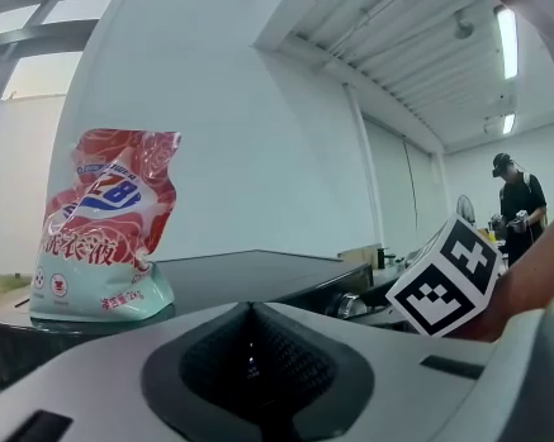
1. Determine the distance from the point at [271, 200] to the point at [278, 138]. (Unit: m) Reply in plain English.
Straight line: 0.45 m.
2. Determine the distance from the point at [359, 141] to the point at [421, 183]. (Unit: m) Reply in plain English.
Straight line: 2.61 m.
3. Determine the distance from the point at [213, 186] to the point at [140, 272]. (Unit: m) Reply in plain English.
Straight line: 0.88 m.
